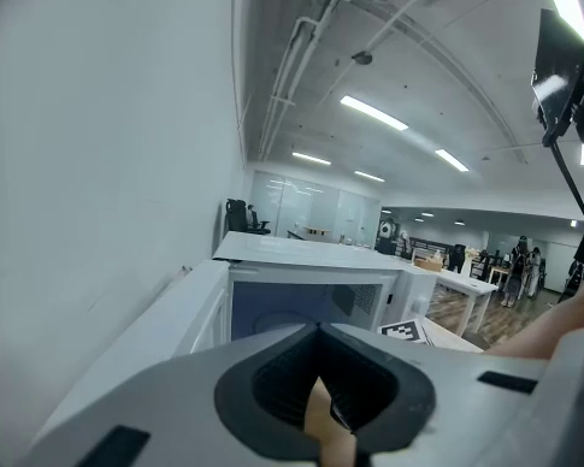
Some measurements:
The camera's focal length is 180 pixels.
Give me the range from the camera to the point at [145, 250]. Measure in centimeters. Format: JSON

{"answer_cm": 57.2}

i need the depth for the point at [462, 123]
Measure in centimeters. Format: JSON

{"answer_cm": 235.5}

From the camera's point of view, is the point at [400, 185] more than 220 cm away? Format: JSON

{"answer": true}

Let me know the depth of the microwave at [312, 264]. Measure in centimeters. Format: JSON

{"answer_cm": 27.6}

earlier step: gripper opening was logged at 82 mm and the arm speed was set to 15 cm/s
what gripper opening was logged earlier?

82 mm

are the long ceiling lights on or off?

on

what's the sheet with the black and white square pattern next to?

the white boxy appliance

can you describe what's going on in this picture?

a gripper with dark jaws is in front of a white, boxy appliance that looks like a microwave, close to a plain wall. behind it is a big open office or lab with white tables, a black office chair and glass panels. a couple of people are standing in the background on the right.

